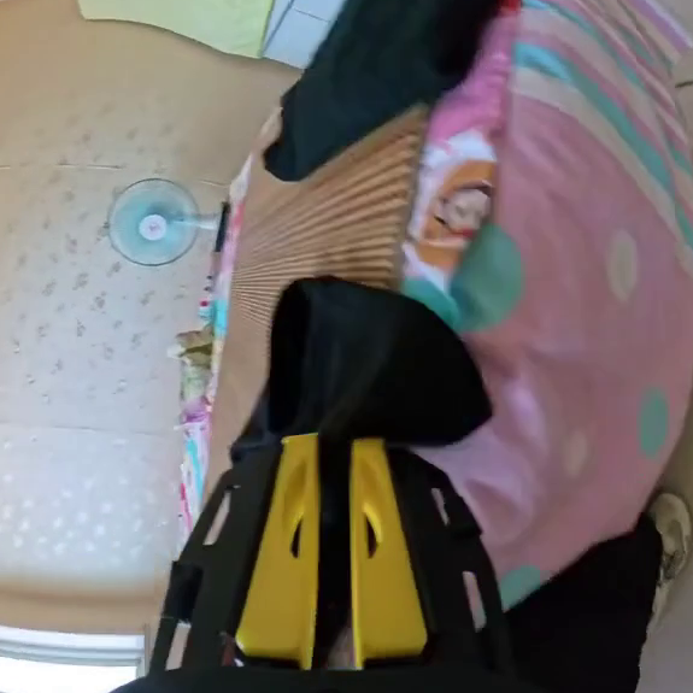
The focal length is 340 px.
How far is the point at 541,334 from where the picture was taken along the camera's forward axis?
0.466ft

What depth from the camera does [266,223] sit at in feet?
1.94

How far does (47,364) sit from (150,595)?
1619mm

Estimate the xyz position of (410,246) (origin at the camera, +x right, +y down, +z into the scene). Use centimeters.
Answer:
(3.9, -6.4, 21.1)

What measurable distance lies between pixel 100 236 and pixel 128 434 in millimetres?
954

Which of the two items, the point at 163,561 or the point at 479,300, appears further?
the point at 163,561

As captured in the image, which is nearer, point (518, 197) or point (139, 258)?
point (518, 197)

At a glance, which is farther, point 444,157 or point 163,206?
point 163,206

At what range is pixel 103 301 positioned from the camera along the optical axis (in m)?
1.31

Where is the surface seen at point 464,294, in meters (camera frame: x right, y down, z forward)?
(0.059, -0.028, 0.168)

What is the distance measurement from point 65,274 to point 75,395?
574 millimetres

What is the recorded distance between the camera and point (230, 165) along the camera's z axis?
1439 mm

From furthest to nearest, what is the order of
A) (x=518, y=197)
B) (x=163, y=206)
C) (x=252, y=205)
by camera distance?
(x=163, y=206), (x=252, y=205), (x=518, y=197)

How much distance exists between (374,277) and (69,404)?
172.4 cm

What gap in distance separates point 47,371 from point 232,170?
1253 millimetres

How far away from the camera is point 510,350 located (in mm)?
150

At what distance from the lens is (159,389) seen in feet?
4.88

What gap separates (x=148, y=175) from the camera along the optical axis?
1.30 meters

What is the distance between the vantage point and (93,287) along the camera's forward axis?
4.212 ft

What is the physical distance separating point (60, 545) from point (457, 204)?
2.35 metres

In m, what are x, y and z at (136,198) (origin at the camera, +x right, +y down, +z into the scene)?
(-0.747, -0.600, 1.089)

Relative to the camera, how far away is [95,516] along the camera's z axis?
1.38 metres

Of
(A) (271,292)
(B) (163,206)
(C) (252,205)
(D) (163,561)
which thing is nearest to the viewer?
(A) (271,292)
